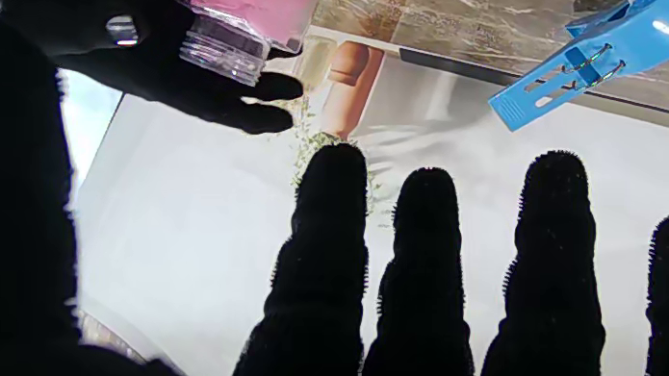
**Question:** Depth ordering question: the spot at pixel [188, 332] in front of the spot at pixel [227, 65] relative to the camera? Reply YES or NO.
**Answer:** NO

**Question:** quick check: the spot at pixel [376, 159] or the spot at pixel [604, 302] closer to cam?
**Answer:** The spot at pixel [604, 302]

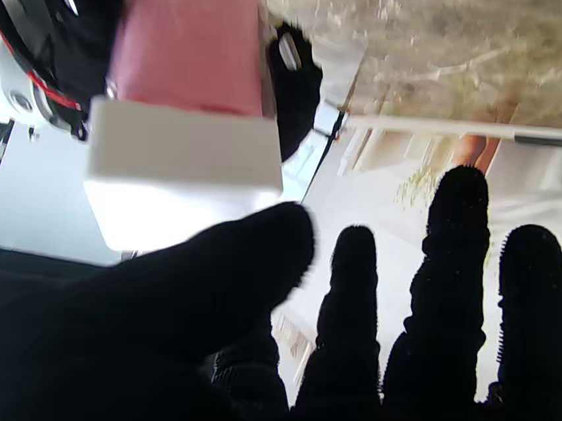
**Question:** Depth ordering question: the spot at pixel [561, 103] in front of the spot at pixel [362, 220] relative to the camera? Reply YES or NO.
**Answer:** YES

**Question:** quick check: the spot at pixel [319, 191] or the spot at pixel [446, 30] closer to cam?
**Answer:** The spot at pixel [446, 30]

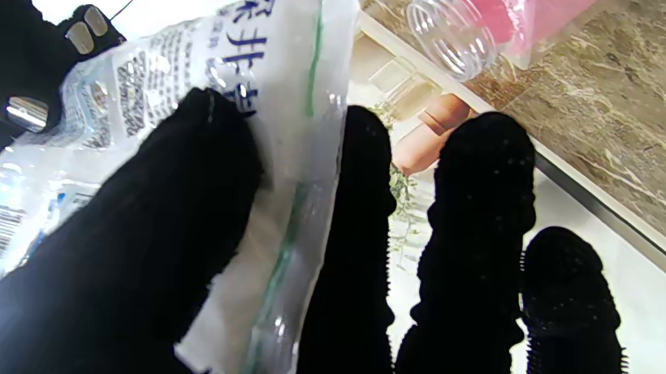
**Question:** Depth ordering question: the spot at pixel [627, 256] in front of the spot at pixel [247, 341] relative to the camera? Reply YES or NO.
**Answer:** NO

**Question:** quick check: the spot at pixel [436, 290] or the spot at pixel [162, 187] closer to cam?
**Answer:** The spot at pixel [162, 187]

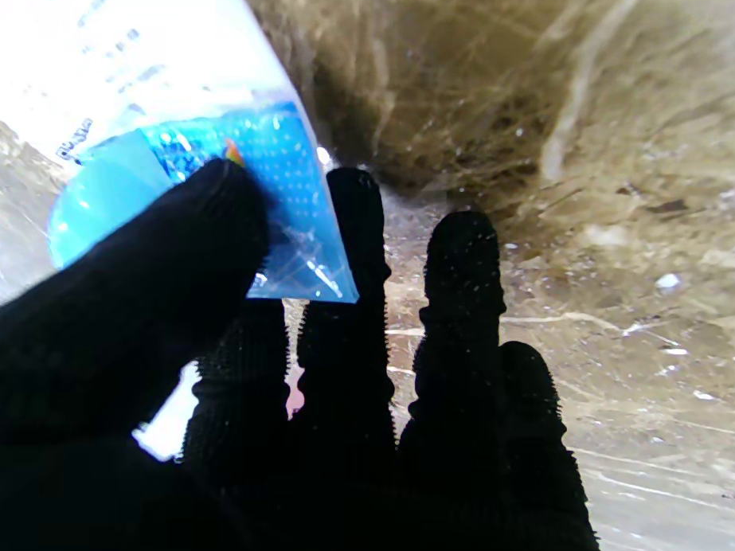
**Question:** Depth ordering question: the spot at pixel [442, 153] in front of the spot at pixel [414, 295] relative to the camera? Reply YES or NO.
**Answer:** YES

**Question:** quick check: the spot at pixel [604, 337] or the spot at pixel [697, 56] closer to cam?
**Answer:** The spot at pixel [697, 56]

